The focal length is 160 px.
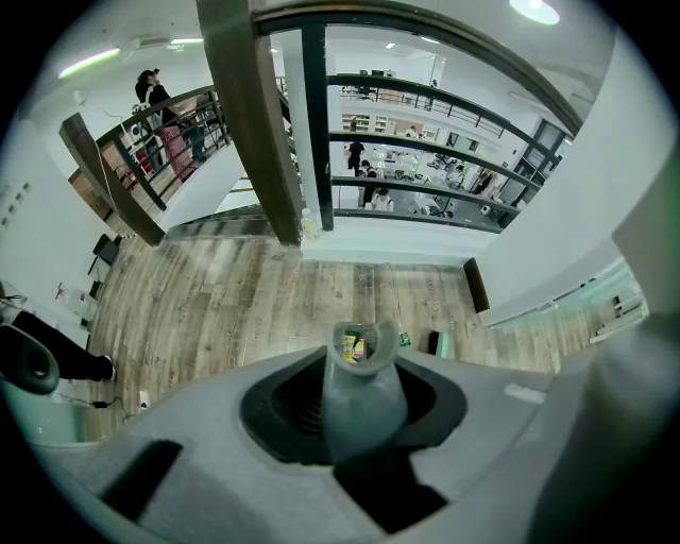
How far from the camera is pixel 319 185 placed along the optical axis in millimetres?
660

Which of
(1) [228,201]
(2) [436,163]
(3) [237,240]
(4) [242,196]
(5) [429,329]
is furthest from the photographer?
(2) [436,163]

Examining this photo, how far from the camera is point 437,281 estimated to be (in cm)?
90.0

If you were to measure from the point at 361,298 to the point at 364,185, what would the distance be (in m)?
0.556

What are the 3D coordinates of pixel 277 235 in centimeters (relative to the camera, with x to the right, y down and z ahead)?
(-39.3, -20.8, 90.0)

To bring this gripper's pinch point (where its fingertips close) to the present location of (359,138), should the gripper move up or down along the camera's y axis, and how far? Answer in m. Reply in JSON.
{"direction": "up", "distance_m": 0.518}

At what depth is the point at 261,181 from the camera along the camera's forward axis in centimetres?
58.5

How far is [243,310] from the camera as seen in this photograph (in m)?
0.793

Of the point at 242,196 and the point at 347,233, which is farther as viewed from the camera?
the point at 242,196

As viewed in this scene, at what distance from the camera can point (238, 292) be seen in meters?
0.842

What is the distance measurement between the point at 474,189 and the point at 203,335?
8.229 meters

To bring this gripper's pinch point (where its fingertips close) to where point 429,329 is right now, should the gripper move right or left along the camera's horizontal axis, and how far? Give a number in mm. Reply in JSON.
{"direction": "right", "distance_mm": 445}

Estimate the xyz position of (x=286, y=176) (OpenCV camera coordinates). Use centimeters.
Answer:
(-24.6, -39.9, 60.6)

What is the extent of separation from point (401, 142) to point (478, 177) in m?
7.775

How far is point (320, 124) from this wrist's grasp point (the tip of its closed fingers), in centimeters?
64.6

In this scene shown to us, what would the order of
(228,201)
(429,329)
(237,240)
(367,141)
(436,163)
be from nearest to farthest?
1. (367,141)
2. (429,329)
3. (237,240)
4. (228,201)
5. (436,163)

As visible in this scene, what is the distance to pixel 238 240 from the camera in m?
1.026

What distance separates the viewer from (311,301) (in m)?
0.832

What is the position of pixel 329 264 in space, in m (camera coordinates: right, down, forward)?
(-0.084, -0.037, 0.943)

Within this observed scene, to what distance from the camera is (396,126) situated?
4.530 metres

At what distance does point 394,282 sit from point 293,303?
57.3 centimetres

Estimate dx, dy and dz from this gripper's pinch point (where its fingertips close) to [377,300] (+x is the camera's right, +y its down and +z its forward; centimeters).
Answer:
(17.3, 10.7, 73.2)

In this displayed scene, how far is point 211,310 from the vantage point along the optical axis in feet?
2.558

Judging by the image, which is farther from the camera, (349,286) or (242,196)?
(242,196)

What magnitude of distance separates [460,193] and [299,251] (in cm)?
95.1

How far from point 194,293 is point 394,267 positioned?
4.257 feet

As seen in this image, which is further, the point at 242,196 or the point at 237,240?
the point at 242,196
